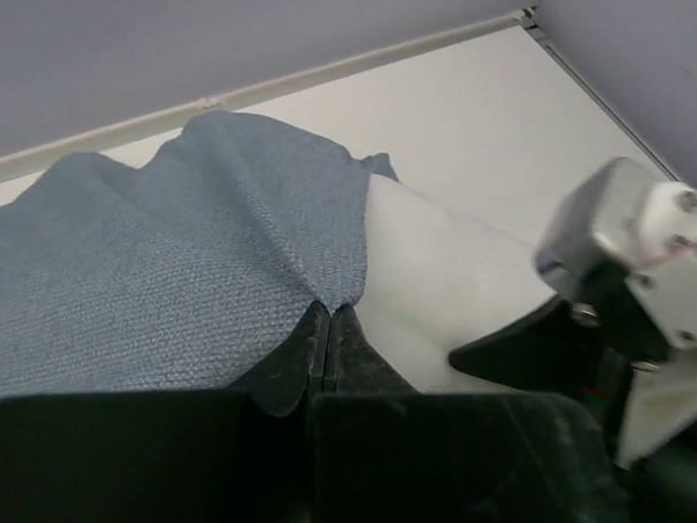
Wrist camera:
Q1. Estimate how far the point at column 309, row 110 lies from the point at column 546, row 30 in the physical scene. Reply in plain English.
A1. The distance is about 45.0cm.

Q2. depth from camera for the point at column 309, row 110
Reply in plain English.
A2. Maybe 57.6cm.

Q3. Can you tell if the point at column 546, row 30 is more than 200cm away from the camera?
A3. No

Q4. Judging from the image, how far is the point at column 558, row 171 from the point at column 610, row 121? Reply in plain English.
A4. It comes to 13.7cm.

